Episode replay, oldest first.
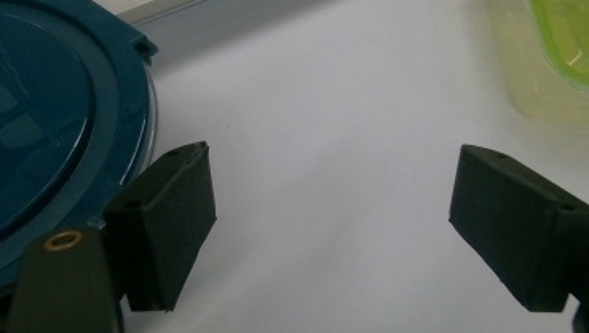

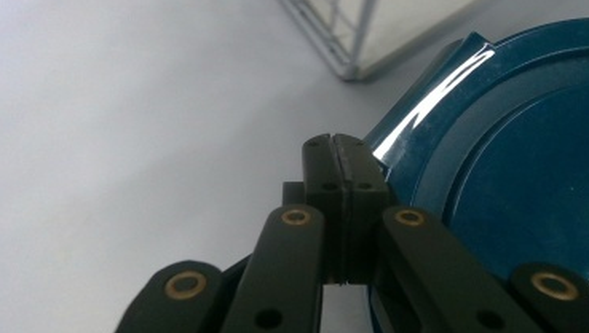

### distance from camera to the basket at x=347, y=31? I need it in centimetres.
approx. 16.2 cm

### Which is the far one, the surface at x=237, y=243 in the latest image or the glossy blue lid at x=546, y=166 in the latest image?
the surface at x=237, y=243 in the latest image

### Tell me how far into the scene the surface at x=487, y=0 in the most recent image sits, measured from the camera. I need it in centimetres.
approx. 17.4 cm

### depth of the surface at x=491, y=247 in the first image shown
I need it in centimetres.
approx. 8.9 cm

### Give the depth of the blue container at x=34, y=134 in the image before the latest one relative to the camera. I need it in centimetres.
approx. 12.4 cm

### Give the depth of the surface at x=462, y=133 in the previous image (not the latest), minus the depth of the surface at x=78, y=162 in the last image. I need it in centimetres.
5.4 cm

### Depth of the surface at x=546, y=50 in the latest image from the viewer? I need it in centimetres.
approx. 10.0 cm

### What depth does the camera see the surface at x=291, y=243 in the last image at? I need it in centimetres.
approx. 7.0 cm

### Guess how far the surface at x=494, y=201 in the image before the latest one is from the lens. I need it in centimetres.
approx. 8.7 cm

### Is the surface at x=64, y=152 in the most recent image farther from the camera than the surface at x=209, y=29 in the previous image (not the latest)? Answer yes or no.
no

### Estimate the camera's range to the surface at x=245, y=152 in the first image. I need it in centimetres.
approx. 20.1 cm

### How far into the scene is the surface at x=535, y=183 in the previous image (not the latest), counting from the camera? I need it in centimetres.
approx. 7.8 cm

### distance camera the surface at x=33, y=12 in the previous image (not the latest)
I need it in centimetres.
approx. 14.8 cm

